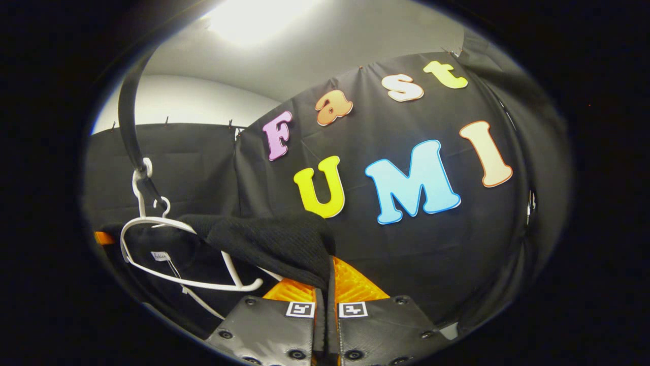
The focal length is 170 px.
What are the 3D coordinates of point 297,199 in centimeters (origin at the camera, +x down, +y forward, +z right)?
(7.3, 84.8, -15.6)

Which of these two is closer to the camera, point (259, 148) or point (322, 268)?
point (322, 268)

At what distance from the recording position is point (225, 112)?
1.823m

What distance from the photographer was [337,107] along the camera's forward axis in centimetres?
76.4

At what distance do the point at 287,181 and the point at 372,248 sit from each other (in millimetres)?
600

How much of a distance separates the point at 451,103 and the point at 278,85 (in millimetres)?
2533

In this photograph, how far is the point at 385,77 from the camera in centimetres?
62.9

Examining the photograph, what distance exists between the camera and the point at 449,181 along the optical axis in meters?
0.460

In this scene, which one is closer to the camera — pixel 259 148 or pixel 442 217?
pixel 442 217

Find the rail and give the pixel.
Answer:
(129, 127)

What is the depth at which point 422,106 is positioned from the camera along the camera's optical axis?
53.2cm

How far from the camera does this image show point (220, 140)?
1.084 m

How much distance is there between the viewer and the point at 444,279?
40.1 centimetres

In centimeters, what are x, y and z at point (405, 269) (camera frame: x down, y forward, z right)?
(36.4, 50.3, 30.5)

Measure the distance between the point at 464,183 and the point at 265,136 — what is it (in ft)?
3.774

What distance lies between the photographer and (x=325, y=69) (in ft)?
6.017

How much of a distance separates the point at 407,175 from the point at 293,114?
0.790 m

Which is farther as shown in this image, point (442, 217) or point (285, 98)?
point (285, 98)
